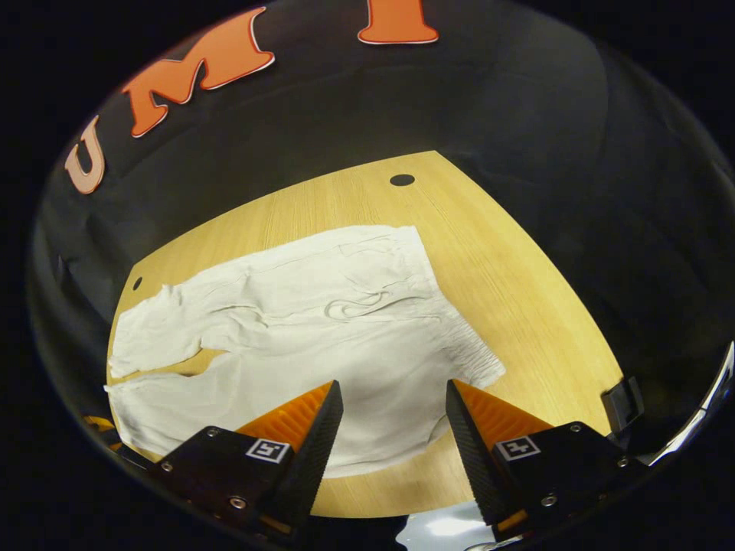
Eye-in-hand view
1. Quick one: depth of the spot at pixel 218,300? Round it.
34 cm
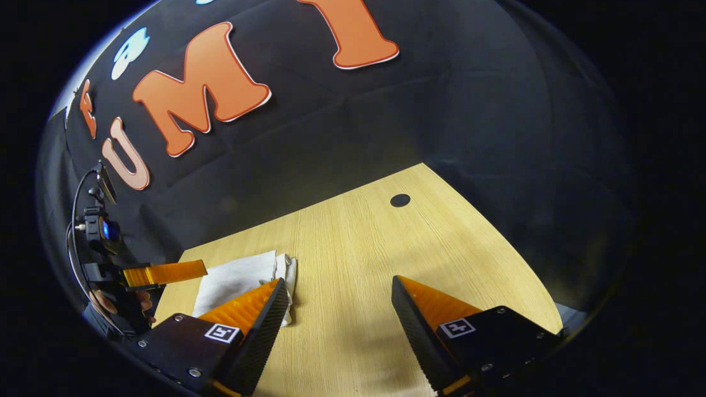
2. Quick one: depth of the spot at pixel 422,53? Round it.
35 cm
